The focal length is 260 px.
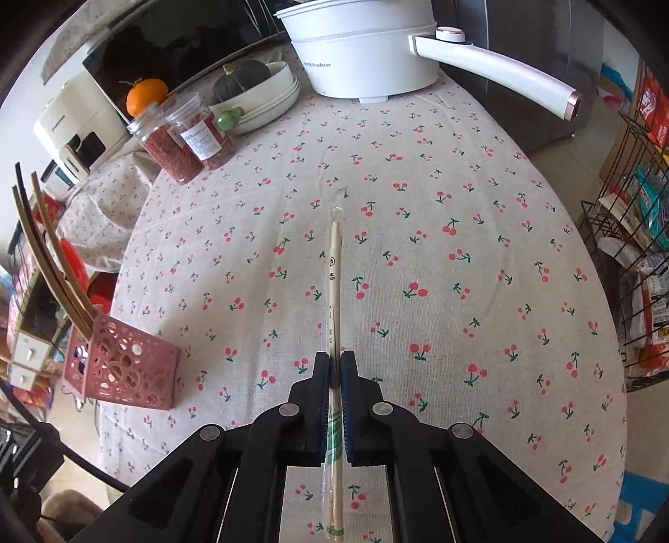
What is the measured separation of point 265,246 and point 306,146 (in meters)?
0.149

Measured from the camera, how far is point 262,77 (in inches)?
11.05

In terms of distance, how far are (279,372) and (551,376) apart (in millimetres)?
198

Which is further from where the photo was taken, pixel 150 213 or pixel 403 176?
pixel 150 213

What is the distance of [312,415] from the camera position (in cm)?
7.9

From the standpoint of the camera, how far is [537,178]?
186 mm

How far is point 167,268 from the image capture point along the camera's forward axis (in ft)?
0.882

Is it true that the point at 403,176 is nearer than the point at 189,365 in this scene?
No

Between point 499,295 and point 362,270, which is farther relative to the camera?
point 362,270

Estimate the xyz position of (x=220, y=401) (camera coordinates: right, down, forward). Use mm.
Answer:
(-96, 89, 185)

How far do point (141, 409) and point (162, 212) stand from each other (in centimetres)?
28.5

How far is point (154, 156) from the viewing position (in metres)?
0.271

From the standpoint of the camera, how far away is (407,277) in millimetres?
186

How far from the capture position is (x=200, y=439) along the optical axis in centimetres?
6.1

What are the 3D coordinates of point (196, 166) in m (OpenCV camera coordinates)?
(-0.218, -0.199, 0.322)

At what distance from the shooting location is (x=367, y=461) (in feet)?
0.218

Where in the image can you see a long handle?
(498, 68)

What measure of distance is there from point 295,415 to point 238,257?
0.197 meters

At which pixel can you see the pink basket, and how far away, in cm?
(121, 368), 14.6 cm
